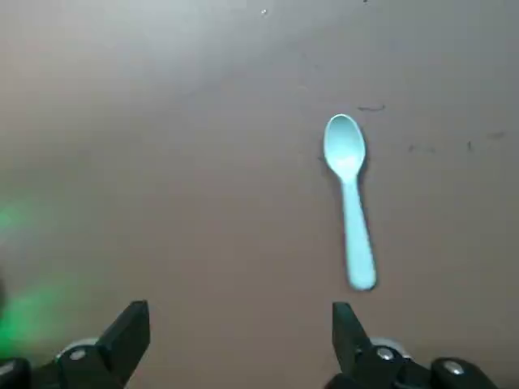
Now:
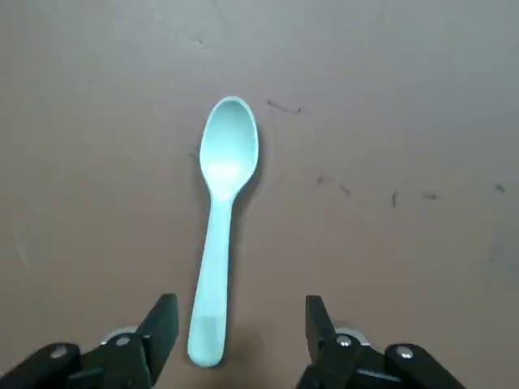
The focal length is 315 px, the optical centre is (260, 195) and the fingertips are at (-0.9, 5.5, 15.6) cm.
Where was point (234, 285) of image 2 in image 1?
[370, 228]
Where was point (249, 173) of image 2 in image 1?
[362, 159]
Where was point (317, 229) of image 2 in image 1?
[418, 181]
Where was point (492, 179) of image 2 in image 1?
out of view
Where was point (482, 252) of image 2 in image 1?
out of view
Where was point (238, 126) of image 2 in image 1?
[347, 131]
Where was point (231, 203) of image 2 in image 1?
[354, 180]
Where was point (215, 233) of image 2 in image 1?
[349, 199]
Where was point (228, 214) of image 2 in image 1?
[354, 187]
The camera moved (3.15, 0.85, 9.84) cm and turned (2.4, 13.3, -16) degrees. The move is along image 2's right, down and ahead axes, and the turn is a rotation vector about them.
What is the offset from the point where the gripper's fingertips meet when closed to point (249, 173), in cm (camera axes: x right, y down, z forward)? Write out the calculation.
In image 1: (362, 159)
Lens distortion: small
Corrected for the turn = (362, 159) rotated by (-2.4, -13.3, 16) degrees = (290, 192)
Parallax in x = 290 - 249 = 41 px
Pixels from centre = 290 - 260 = 30 px
Depth = (focal length * move right - pixels from centre * move ahead) / parallax = (315 * 3.15 - 30 * 9.84) / 41 = (992.25 - 295.2) / 41 = 697.05 / 41 = 17.0 cm
Right of the camera = (x - centre x) * depth / focal length = (249 - 260) * 17.0 / 315 = -0.6 cm
Down from the camera = (y - centre y) * depth / focal length = (173 - 195) * 17.0 / 315 = -1.2 cm
Offset = (right, down, depth) - fingertips = (-0.6, -1.2, 17.0) - (-0.9, 5.5, 15.6) = (0.3, -6.7, 1.4) cm
Is that point where the fingertips would close? no
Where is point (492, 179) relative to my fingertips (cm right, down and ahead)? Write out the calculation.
In image 1: out of view, so can't triangulate
Estimated depth: about 16.8 cm
Right of the camera = (x - centre x) * depth / focal length = (492 - 260) * 16.8 / 315 = 12.4 cm
Down from the camera = (y - centre y) * depth / focal length = (179 - 195) * 16.8 / 315 = -0.9 cm
Offset = (right, down, depth) - fingertips = (12.4, -0.9, 16.8) - (-0.9, 5.5, 15.6) = (13.3, -6.4, 1.2) cm
Is that point where the fingertips would close? no
